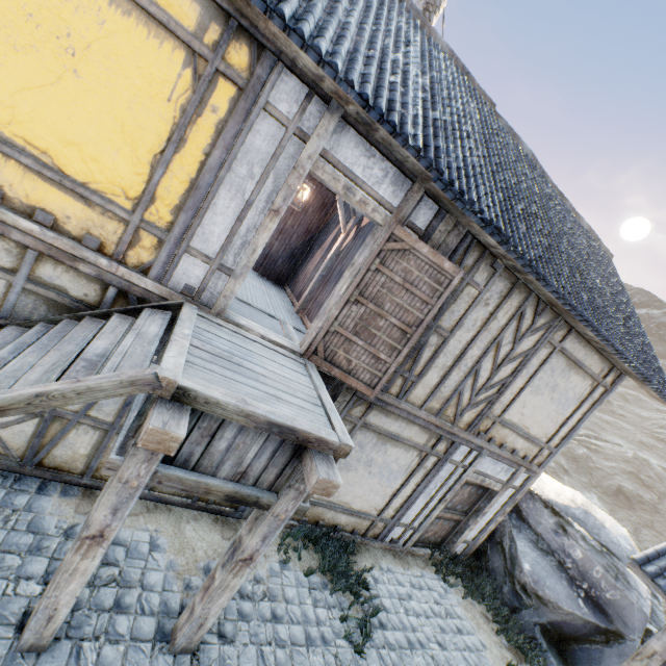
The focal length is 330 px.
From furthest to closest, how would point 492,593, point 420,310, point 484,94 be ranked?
point 492,593, point 484,94, point 420,310

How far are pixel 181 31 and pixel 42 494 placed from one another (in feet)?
18.0

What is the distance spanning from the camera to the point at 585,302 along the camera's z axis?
5609 millimetres

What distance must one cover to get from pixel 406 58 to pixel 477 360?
15.4ft

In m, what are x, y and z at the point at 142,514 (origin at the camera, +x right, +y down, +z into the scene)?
(-2.71, 2.57, 4.72)

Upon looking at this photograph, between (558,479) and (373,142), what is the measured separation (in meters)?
35.5

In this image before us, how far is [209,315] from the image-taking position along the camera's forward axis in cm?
404

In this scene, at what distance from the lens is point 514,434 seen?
689 cm

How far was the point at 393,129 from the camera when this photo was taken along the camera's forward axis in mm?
3414

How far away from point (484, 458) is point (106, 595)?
6.52m

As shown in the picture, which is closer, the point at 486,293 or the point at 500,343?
the point at 486,293

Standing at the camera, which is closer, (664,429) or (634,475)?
(634,475)

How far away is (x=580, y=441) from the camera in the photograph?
37.2 m

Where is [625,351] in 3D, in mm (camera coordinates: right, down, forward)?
(5271, 328, 5992)

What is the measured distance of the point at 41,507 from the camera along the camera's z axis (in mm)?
4078

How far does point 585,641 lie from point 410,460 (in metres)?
5.49

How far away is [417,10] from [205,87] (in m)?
5.12

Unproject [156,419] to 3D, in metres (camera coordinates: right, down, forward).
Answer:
(-1.19, 0.59, 2.25)

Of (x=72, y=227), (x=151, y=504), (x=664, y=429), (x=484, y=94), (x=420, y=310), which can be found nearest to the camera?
(x=72, y=227)

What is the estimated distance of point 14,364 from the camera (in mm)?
2678

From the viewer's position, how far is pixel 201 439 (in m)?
2.79

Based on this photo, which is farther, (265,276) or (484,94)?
(265,276)

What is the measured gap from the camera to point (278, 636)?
4.36 m
